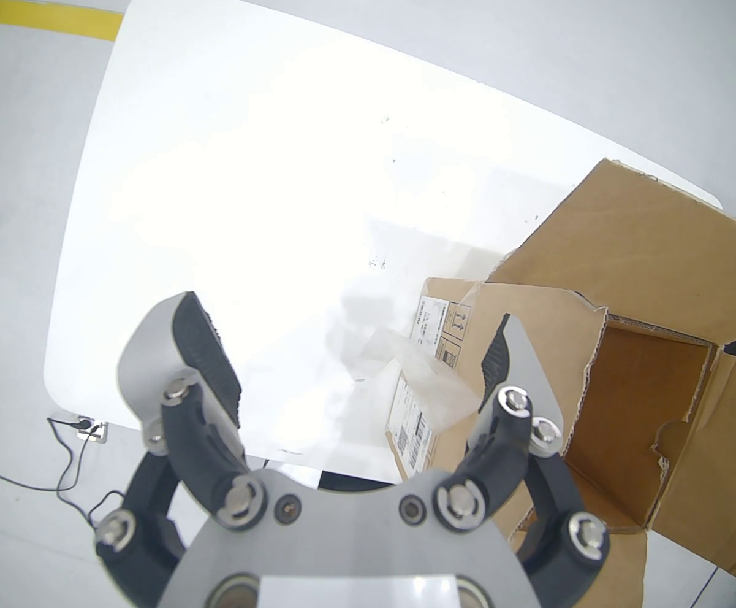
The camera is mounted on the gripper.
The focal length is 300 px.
The surface at (311, 293) sits 40 cm from the camera.
The direct distance between the surface at (105, 255) and the surface at (568, 118) works out to 146 cm.
The estimated depth of the surface at (304, 94) from the camera is 37 cm.
Measured from the camera, the surface at (568, 118) is 107 cm away.
The picture puts the surface at (105, 255) at a depth of 35 cm.
From the lens, the surface at (116, 173) is about 34 cm away.
From the viewpoint of this photo, the surface at (125, 205) is 35 cm away.
